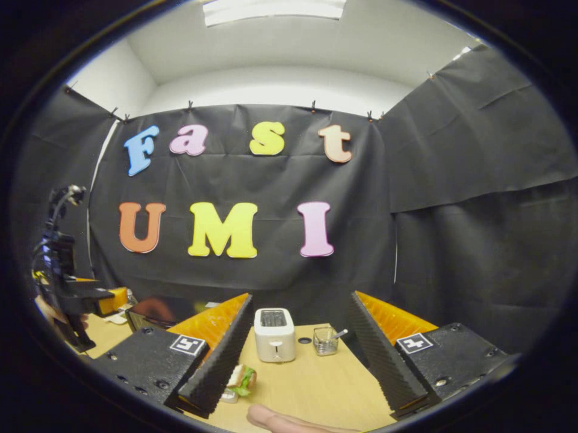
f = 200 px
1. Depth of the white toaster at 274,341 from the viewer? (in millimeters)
460 mm
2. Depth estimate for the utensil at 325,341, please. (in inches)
21.5 in
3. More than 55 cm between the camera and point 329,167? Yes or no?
yes
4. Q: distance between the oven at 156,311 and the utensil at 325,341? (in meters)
0.834 m
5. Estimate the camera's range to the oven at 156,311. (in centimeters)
70.6 cm
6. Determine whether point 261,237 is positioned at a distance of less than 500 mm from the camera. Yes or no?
no
